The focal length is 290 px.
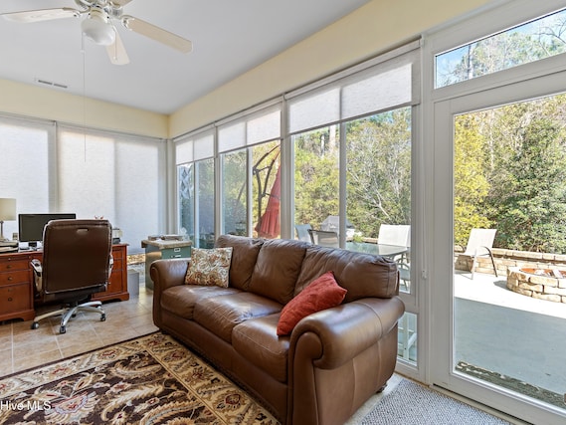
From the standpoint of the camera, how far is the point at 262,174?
3641 mm

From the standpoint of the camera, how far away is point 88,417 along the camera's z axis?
1689 mm

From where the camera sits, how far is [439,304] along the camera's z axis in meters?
2.06

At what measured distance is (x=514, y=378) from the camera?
180 cm

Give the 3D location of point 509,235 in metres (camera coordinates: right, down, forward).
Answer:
(1.44, 0.15, 1.86)

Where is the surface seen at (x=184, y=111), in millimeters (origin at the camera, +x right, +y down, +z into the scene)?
(-1653, -1682, 4818)

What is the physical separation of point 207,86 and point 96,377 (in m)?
3.51

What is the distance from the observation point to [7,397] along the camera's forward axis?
186 cm

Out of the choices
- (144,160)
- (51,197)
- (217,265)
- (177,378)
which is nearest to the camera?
(177,378)

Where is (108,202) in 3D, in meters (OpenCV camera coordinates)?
(-2.79, -0.16, 4.58)

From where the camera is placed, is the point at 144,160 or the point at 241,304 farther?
the point at 144,160

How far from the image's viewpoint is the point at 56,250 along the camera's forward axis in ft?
8.87

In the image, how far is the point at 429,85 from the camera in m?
2.10

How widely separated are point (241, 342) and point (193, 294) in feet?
2.84

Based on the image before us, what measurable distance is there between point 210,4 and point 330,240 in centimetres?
227

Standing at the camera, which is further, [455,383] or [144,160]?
[144,160]

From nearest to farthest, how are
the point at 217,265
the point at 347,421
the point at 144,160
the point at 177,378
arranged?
the point at 347,421
the point at 177,378
the point at 217,265
the point at 144,160

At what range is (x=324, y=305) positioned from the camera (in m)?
1.77

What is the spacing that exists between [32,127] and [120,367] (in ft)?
11.9

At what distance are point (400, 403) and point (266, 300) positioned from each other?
46.4 inches

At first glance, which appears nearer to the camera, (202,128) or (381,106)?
(381,106)

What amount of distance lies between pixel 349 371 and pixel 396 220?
48.4 inches

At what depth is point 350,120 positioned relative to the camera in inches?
102
